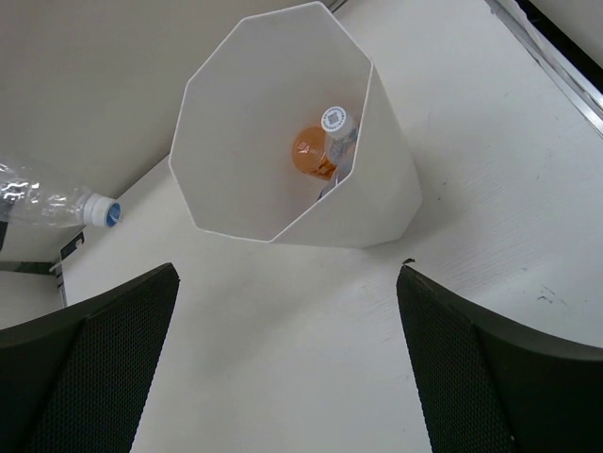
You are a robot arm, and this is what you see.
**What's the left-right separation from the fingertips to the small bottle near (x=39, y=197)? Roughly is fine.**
left 22 cm

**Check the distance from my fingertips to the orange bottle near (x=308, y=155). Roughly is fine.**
36 cm

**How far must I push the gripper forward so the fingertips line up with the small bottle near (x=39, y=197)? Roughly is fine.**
13 cm

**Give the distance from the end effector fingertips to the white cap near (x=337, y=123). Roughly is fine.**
27 cm

